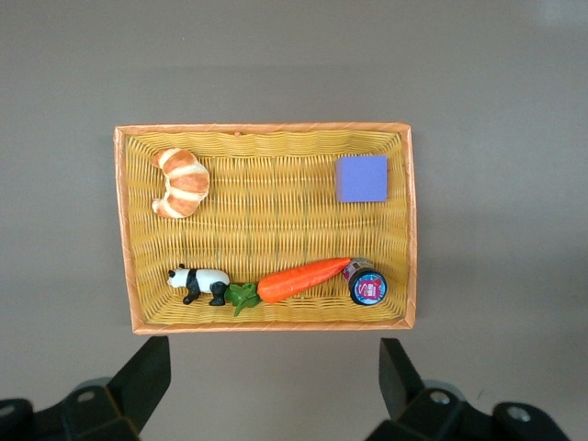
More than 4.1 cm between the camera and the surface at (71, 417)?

yes

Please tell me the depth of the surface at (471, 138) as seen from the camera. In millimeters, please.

approx. 540 mm

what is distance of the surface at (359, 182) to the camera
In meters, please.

approx. 0.474 m

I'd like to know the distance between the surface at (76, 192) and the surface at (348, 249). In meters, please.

approx. 0.420 m

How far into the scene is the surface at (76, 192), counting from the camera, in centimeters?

approx. 53.3 cm

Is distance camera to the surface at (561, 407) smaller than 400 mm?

no

